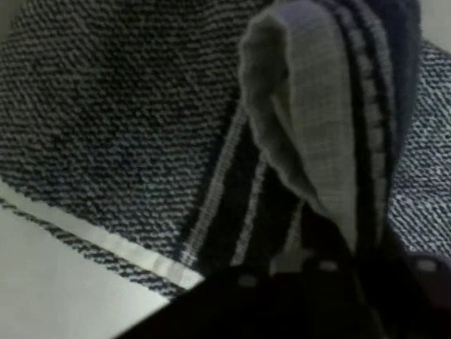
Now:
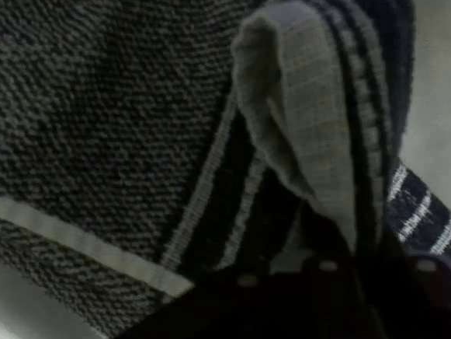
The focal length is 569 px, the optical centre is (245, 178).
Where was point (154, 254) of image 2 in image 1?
moved
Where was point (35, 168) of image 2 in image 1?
moved
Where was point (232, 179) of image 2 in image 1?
moved
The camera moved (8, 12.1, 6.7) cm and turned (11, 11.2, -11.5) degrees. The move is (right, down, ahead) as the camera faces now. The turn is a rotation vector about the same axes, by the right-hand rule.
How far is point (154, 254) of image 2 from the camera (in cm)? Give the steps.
Same point in image 1: it moved, so can't triangulate
Depth by eye: about 17.5 cm
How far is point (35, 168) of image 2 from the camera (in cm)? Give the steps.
Same point in image 1: it moved, so can't triangulate
Depth by eye: about 17.3 cm
